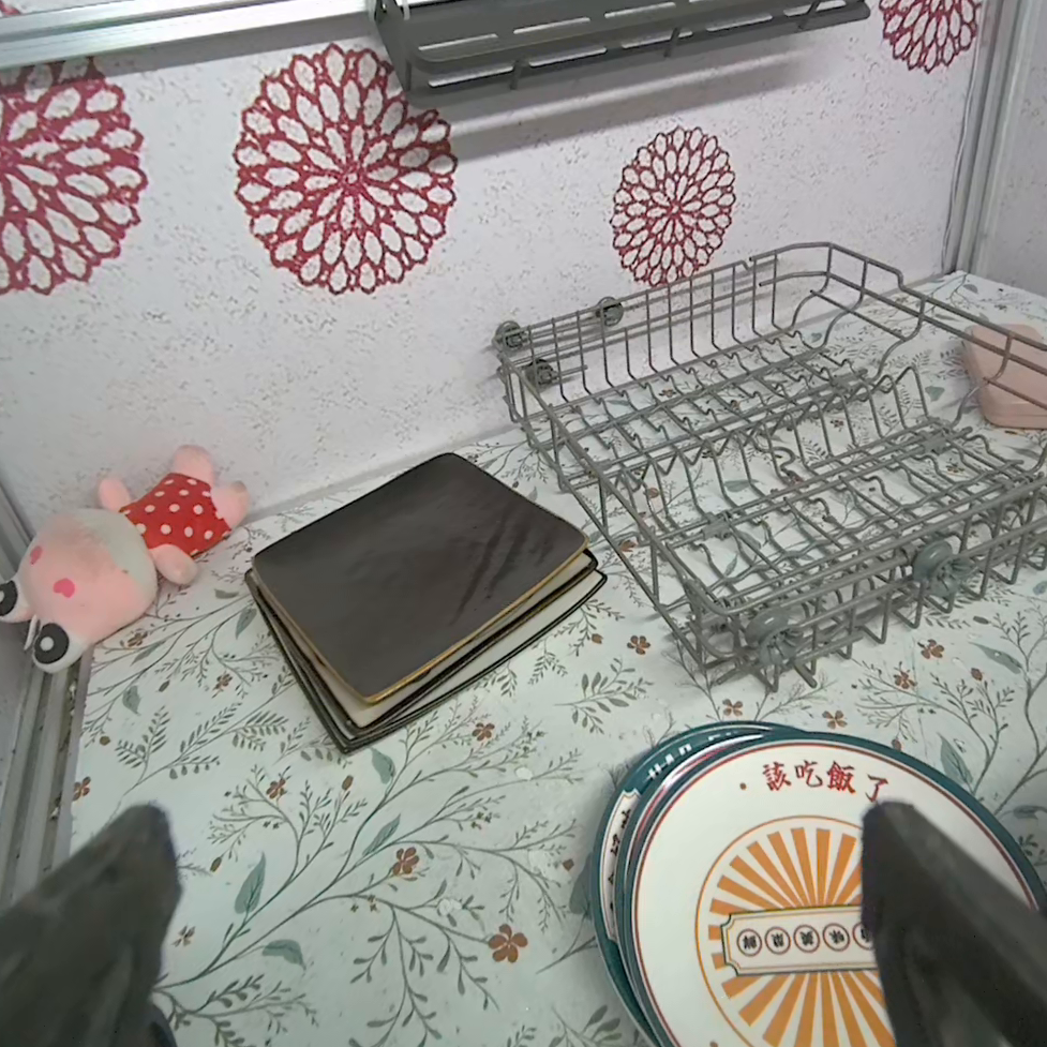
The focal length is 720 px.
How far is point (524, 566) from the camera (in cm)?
53.2
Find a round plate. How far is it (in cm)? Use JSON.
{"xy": [747, 945], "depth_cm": 34.9}
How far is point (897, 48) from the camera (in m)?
0.867
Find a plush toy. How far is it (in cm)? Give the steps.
Location: (81, 588)
Edge pixels: (86, 508), (153, 598)
Span in pixels = √((153 - 86)² + (598 - 508)²) = 112 px
Real span ≈ 9.1 cm
Distance from the camera = focal length × real span / span in pixels = 720 × 9.1 / 112 = 58.5 cm
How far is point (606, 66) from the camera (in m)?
0.633
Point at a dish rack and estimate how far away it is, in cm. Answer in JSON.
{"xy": [747, 409], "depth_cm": 76.5}
